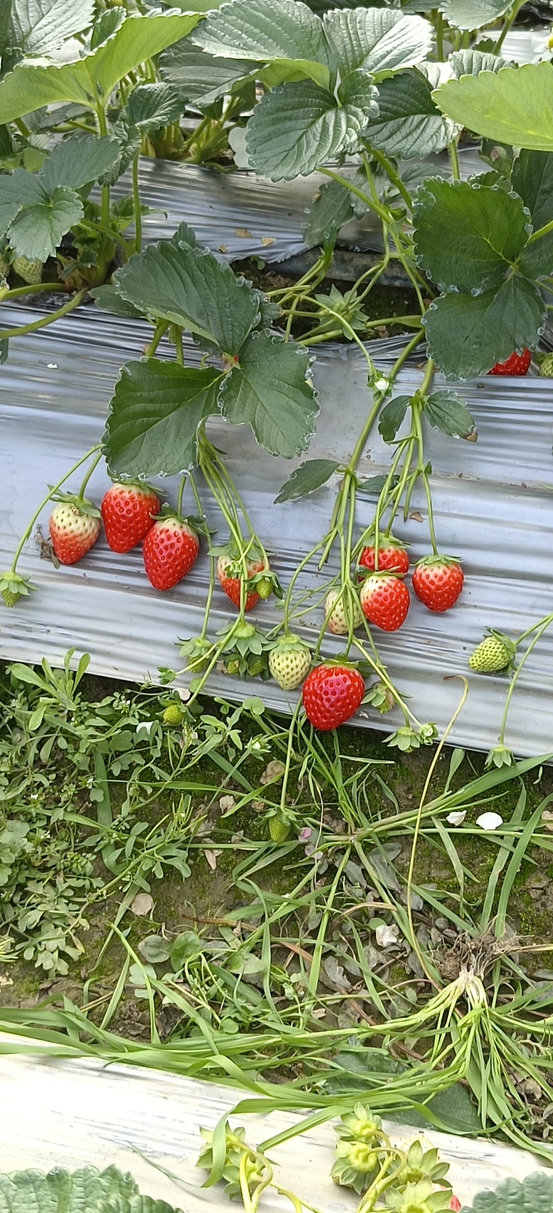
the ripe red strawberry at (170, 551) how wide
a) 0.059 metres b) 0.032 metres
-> b
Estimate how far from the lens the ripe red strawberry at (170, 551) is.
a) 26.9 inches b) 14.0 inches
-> a
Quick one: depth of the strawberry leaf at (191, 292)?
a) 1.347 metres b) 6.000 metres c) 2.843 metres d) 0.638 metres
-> d
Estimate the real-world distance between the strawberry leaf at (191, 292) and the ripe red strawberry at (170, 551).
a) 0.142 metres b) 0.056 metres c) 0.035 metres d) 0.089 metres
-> a
